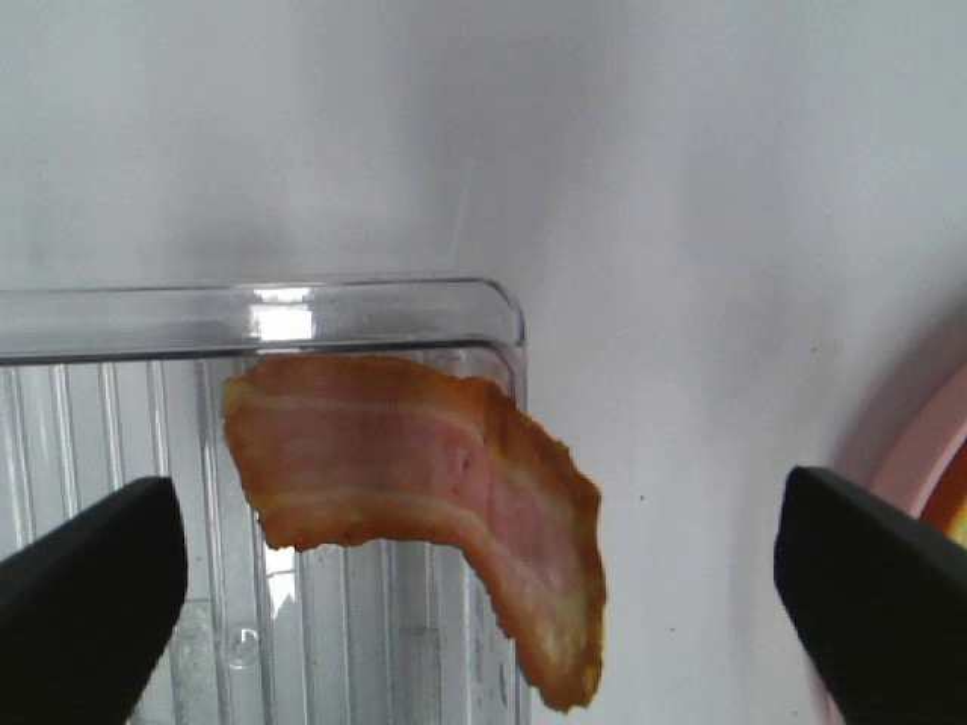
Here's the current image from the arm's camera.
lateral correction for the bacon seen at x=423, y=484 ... 0.5 in to the left
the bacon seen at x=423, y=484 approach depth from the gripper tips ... 2.3 in
